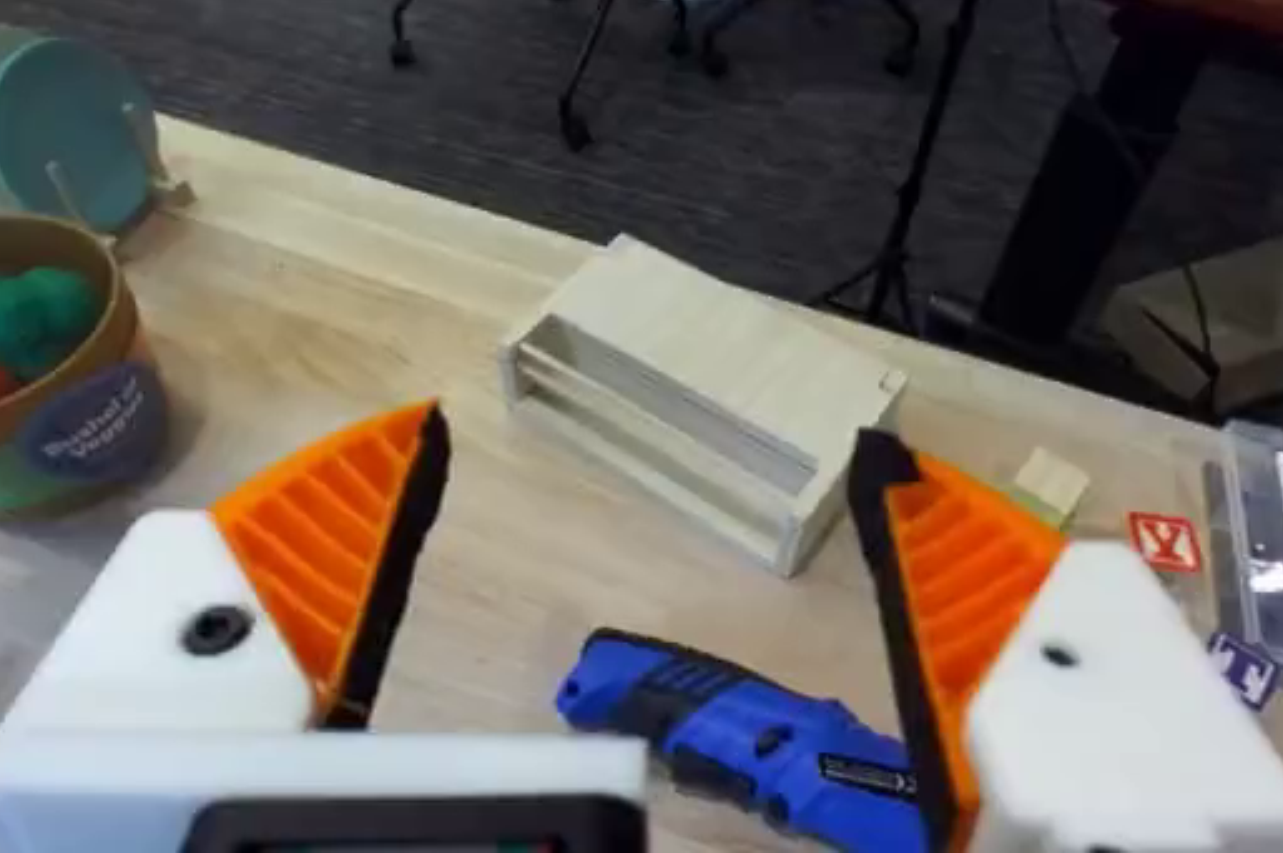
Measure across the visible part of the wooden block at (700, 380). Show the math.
True size ≈ 12.2 cm
Endpoints: (638, 483), (755, 292)
Apparent size = √((755 - 638)² + (483 - 292)²) = 224 px
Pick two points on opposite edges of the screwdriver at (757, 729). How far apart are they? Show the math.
True size ≈ 4.9 cm
Endpoints: (731, 801), (775, 684)
Apparent size = √((775 - 731)² + (801 - 684)²) = 125 px
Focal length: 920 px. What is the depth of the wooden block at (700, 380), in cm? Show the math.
Distance = focal length · true size / apparent size = 920 · 12.2 / 224 = 50.1 cm
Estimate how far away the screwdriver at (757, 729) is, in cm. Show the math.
Distance = focal length · true size / apparent size = 920 · 4.9 / 125 = 36.1 cm
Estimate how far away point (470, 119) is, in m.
2.203
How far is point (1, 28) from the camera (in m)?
0.551
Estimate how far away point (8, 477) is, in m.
0.422
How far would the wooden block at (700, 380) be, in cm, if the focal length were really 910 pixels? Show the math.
Distance = focal length · true size / apparent size = 910 · 12.2 / 224 = 49.6 cm
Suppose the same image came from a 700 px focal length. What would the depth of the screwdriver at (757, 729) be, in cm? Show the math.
Distance = focal length · true size / apparent size = 700 · 4.9 / 125 = 27.4 cm
